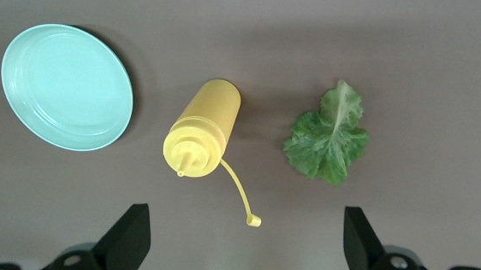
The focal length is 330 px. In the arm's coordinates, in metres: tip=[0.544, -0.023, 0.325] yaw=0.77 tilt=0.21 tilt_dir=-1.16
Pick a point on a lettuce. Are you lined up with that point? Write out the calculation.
Lettuce: pixel (327, 140)
Spot straight below the gripper: (279, 65)
Offset right in the image ≈ 0.074 m
Offset up in the image ≈ -0.112 m
Image right, in the arm's axes = (cos(yaw), sin(yaw)) = (cos(0.77), sin(0.77)) = (0.718, 0.696)
Image up, in the arm's axes = (-sin(yaw), cos(yaw)) = (-0.696, 0.718)
Move = offset right × image right + offset up × image up = 0.074 × (0.718, 0.696) + (-0.112) × (-0.696, 0.718) = (0.131, -0.029) m
Target = tip + move = (0.544, -0.023) + (0.131, -0.029) = (0.675, -0.052) m
Distance to move = √(0.131² + (-0.029)²) = 0.134 m
Lined up (within 0.02 m)? 0.134 ≥ 0.02, so no
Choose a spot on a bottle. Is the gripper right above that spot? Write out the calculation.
Bottle: pixel (196, 140)
Spot straight below the gripper: (279, 65)
Offset right in the image ≈ -0.077 m
Offset up in the image ≈ -0.042 m
Image right, in the arm's axes = (cos(yaw), sin(yaw)) = (cos(0.77), sin(0.77)) = (0.718, 0.696)
Image up, in the arm's axes = (-sin(yaw), cos(yaw)) = (-0.696, 0.718)
Move = offset right × image right + offset up × image up = -0.077 × (0.718, 0.696) + (-0.042) × (-0.696, 0.718) = (-0.026, -0.084) m
Target = tip + move = (0.544, -0.023) + (-0.026, -0.084) = (0.518, -0.107) m
Distance to move = √((-0.026)² + (-0.084)²) = 0.088 m
Lined up (within 0.02 m)? 0.088 ≥ 0.02, so no
